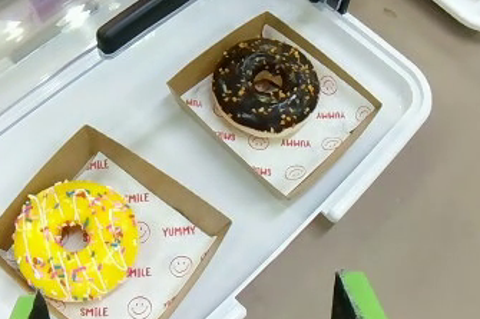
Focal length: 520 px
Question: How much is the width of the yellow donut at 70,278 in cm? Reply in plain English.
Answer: Around 9.2 cm, I'd say.

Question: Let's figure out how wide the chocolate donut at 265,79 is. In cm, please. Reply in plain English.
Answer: I'd say 9.2 cm.

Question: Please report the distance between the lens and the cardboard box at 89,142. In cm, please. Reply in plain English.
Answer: Roughly 41.3 cm from the viewpoint.

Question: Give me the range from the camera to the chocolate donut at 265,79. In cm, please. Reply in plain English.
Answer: 44.0 cm, roughly.

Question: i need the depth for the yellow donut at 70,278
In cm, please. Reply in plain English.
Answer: It's 35.1 cm away.

